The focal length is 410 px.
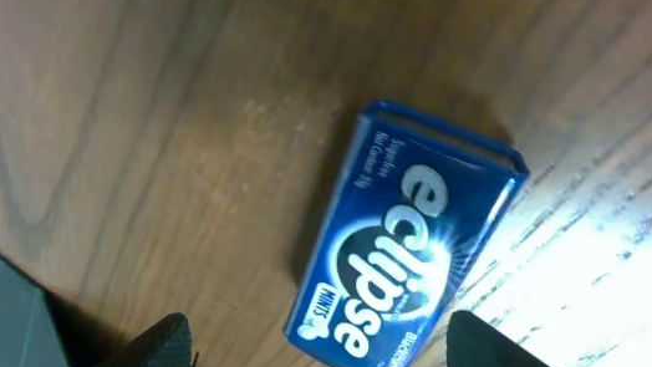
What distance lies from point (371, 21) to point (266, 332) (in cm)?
11.8

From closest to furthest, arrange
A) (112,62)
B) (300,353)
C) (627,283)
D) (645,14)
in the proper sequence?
(645,14), (627,283), (112,62), (300,353)

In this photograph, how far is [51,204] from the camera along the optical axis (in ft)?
0.546

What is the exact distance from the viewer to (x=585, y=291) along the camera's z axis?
11.2 centimetres

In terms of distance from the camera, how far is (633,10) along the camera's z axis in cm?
8.6

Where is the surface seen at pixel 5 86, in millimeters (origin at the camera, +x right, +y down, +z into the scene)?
(-121, -37, 148)

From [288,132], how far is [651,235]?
0.098 metres

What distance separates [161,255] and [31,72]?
8.1cm

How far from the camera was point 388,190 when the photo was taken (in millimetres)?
95

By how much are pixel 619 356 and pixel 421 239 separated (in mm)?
74

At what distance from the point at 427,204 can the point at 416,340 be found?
40 mm

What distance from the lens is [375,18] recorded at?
0.334 ft

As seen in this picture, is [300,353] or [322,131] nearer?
[322,131]

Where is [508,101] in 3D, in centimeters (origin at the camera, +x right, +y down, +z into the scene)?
(4.4, -2.0, 10.0)

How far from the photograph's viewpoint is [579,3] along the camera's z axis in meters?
0.089

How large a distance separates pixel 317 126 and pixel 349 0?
1.33 inches

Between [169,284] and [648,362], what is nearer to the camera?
[648,362]

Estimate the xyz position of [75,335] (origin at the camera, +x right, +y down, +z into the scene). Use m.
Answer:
(-0.130, 0.079, 0.201)

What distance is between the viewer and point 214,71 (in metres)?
0.120

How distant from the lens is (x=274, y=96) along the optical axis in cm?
11.8

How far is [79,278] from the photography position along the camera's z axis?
18.1 cm

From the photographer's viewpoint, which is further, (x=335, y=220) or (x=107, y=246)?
(x=107, y=246)

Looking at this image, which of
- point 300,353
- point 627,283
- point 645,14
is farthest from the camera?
point 300,353
